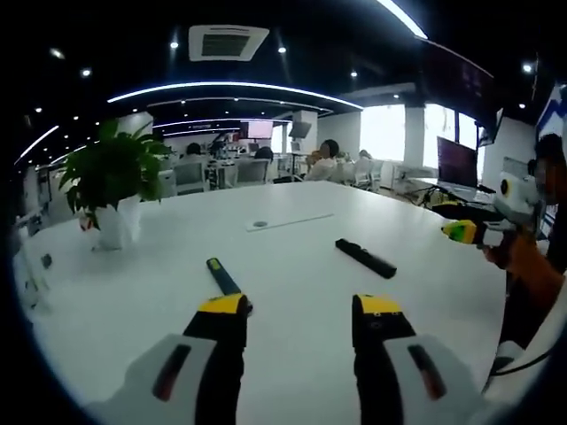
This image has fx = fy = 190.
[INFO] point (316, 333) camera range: 19.4cm
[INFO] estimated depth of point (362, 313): 8.0cm
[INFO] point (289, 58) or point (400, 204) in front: Point (400, 204)
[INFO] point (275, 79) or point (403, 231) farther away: Point (275, 79)
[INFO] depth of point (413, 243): 40.7cm
